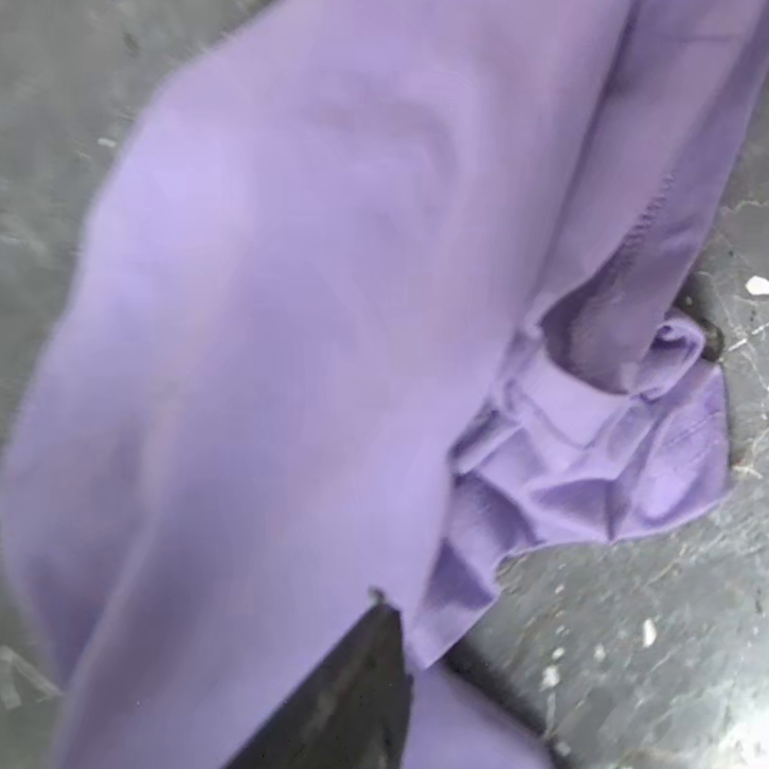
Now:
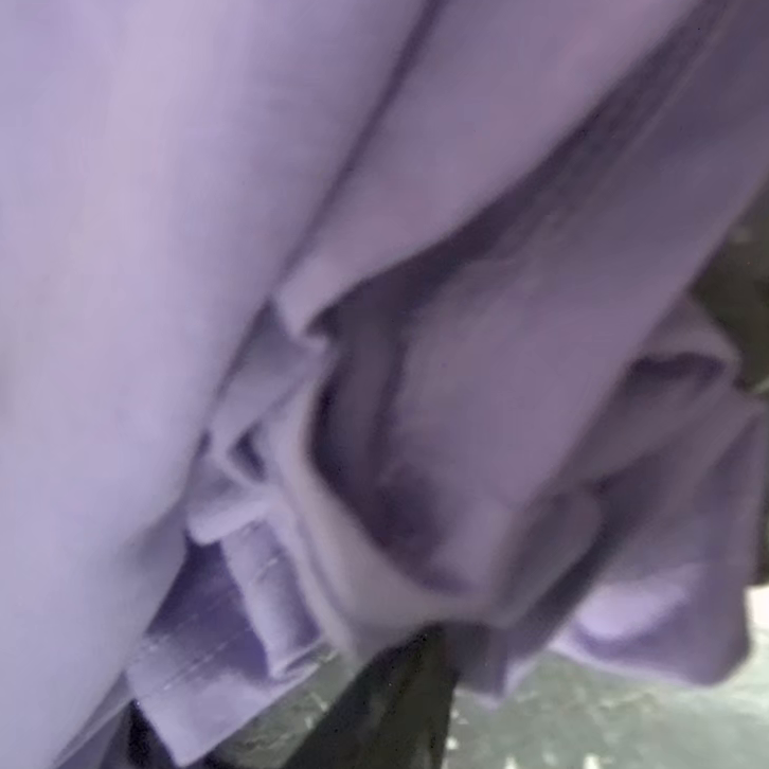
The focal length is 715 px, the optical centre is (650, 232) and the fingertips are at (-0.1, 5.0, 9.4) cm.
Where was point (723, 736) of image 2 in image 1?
[718, 573]
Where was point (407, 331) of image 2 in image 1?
[570, 329]
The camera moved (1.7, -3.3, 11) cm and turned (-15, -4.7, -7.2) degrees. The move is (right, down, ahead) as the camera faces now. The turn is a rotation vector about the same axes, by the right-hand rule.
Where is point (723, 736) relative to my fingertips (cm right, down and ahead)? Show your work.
In image 1: (718, 573)
Lens distortion: small
With the camera's turn undone = (718, 573) rotated by (15, 4.7, 7.2) degrees = (741, 375)
Parallax in y = 375 - 736 = -361 px
Pixels from centre = 375 - 232 = 143 px
Depth = (focal length · move down - pixels from centre · move ahead) / parallax = (715 · (-3.3) - 143 · 11) / (-361) = (-2359.5 - 1573) / (-361) = -3932.5 / (-361) = 10.9 cm
Right of the camera ≈ 1.1 cm
Down from the camera ≈ 7.2 cm
Offset = (right, down, depth) - fingertips = (1.1, 7.2, 10.9) - (-0.1, 5.0, 9.4) = (1.2, 2.2, 1.5) cm
If I closed now, would that point be between the fingertips? no
